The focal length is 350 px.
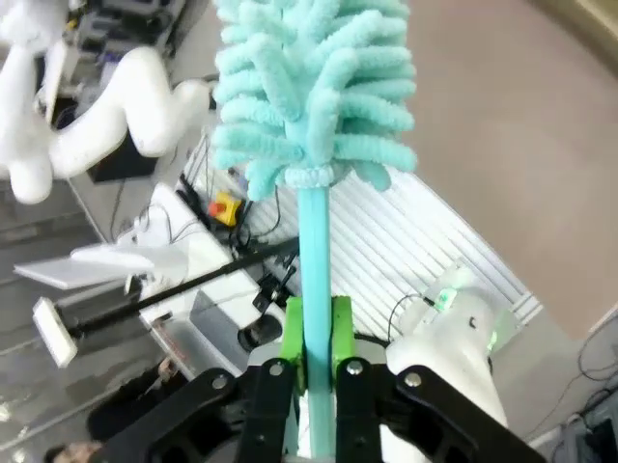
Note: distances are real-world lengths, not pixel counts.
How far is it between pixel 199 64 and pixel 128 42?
519 millimetres

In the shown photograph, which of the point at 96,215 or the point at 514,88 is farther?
the point at 96,215

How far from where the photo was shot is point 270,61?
8.8 cm

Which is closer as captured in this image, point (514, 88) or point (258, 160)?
point (258, 160)

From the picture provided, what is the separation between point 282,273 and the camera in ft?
3.04

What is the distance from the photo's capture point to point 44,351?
2.11 meters

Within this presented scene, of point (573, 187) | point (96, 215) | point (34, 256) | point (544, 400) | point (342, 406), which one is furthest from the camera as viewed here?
point (96, 215)

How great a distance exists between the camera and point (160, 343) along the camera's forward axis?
0.96m

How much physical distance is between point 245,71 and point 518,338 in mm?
1674

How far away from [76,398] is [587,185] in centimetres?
311.4

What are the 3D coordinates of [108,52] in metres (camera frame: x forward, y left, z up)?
(1.758, 1.288, 1.205)

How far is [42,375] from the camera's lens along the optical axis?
78.01 inches

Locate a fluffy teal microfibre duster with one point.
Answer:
(315,87)

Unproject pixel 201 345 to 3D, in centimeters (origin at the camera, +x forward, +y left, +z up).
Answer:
(111.5, 36.5, -36.5)

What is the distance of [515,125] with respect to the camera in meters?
0.51

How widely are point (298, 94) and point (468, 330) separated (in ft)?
2.02

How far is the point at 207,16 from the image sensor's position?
186.4 centimetres

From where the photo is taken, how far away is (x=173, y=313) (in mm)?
1185
